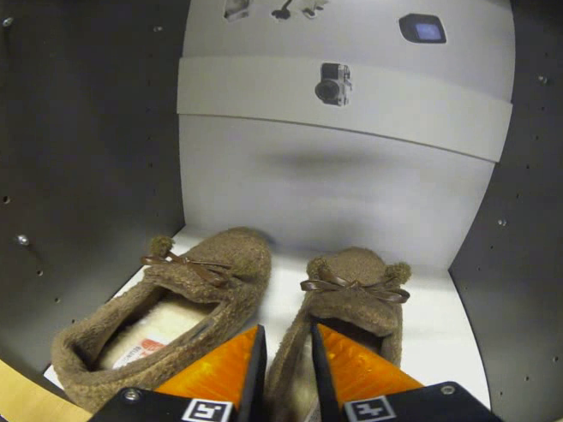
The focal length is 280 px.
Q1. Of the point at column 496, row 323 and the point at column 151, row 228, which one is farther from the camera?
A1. Probably the point at column 151, row 228.

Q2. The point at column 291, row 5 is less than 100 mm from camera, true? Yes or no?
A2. no

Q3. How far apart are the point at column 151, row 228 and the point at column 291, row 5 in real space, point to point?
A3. I'd say 297 mm.

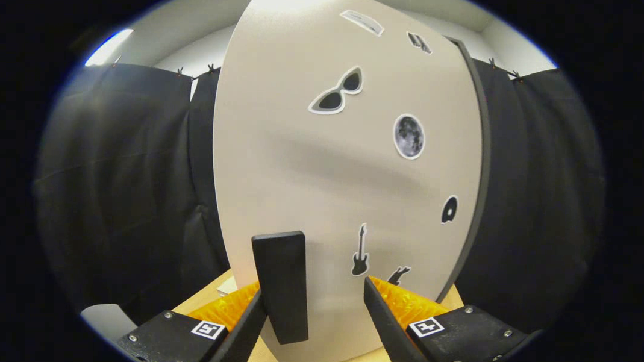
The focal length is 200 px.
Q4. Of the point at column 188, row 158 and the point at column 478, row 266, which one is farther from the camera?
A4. Probably the point at column 188, row 158.

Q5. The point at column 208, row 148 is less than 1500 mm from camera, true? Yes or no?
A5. yes

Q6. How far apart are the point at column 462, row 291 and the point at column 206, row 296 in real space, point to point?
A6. I'd say 1190 mm.

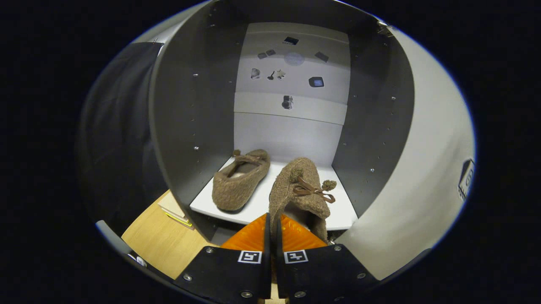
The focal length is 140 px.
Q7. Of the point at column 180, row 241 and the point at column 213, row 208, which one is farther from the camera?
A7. Probably the point at column 180, row 241.

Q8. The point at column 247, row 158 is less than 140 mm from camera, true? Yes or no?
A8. no

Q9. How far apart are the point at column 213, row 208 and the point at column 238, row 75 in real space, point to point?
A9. I'd say 420 mm.

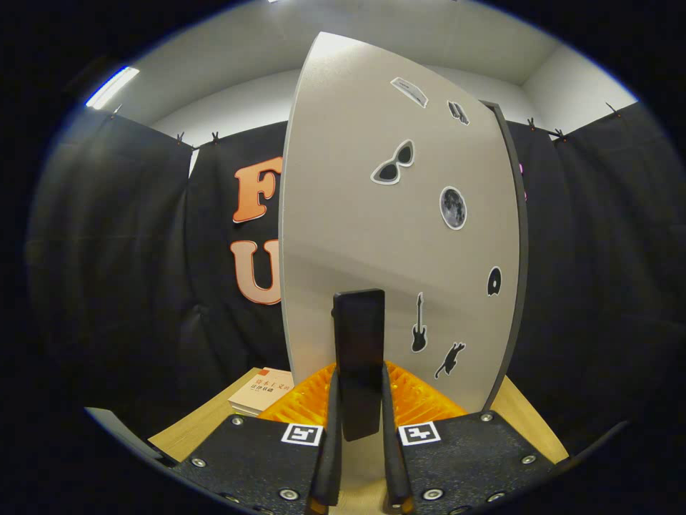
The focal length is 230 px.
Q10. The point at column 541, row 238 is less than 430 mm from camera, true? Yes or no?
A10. no

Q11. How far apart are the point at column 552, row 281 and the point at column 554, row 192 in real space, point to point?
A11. I'd say 418 mm.

